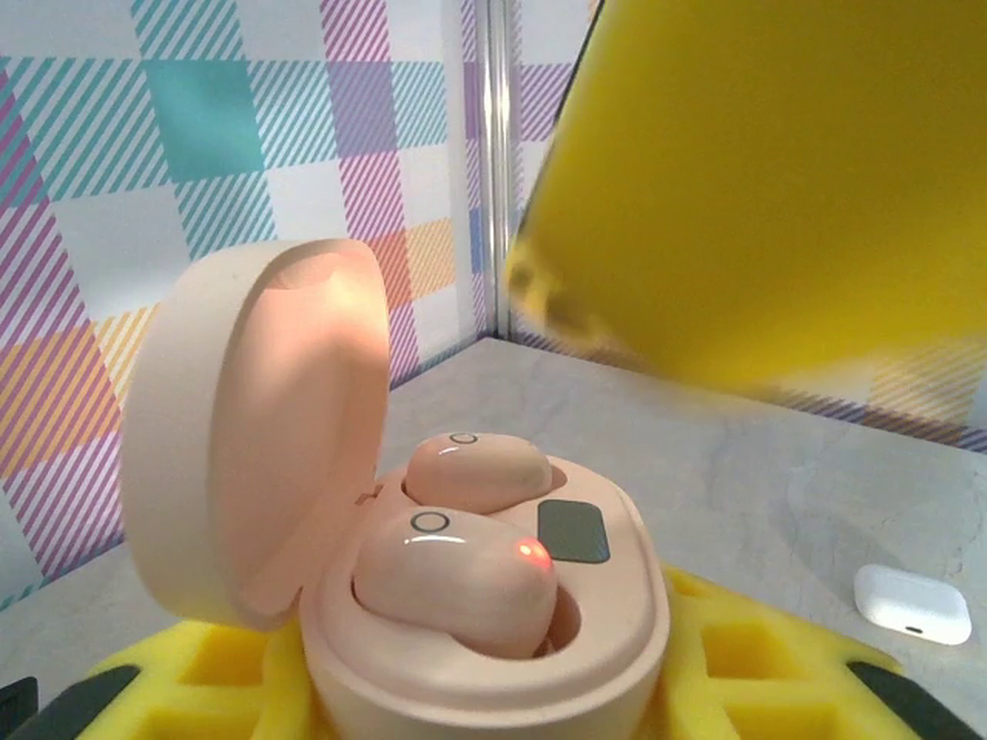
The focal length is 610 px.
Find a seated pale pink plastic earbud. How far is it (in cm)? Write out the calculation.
Pixel: (451, 571)
Edge pixels: (363, 544), (553, 608)
Apparent span = sqrt((553 - 363)^2 + (608 - 544)^2) = 200 px
Physical span: about 2.0 cm
Depth = focal length * physical span / apparent span = 610 * 2.0 / 200 = 6.1 cm
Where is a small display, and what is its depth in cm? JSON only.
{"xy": [571, 524], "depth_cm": 7.5}
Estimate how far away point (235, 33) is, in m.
0.489
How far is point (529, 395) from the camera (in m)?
0.678
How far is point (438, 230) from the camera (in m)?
0.757
